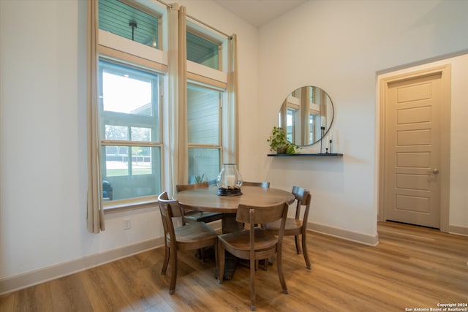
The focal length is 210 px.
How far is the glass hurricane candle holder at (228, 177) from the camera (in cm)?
235.5
